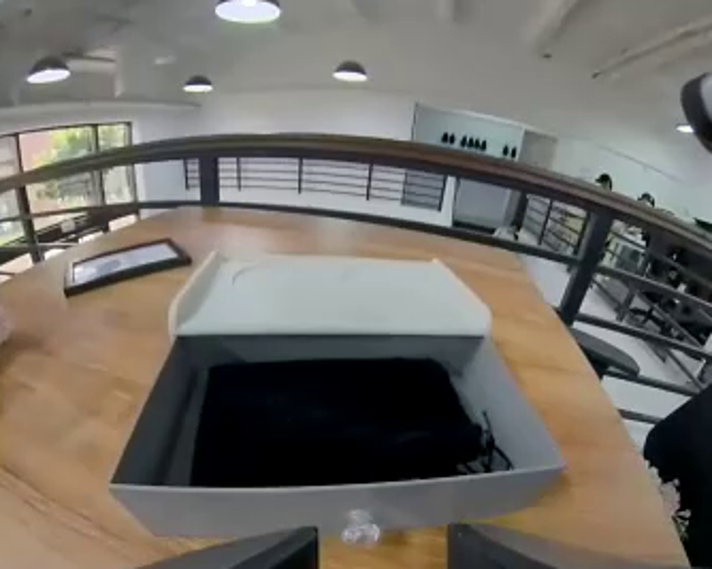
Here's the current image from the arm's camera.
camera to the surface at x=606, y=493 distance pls Approx. 161 millimeters
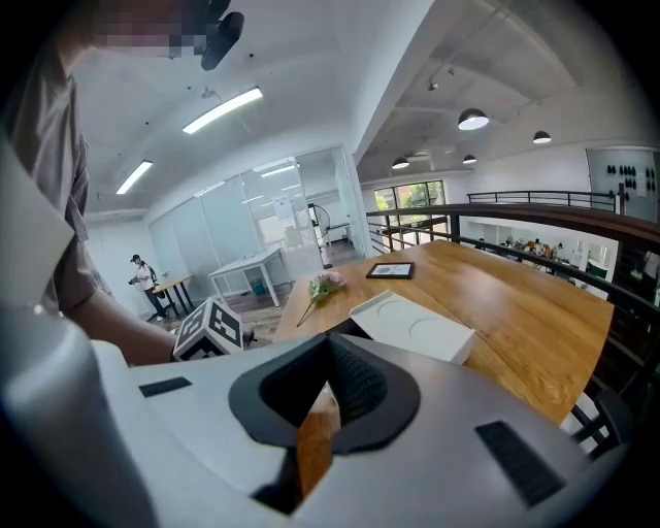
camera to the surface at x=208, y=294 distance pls Approx. 3136 millimeters
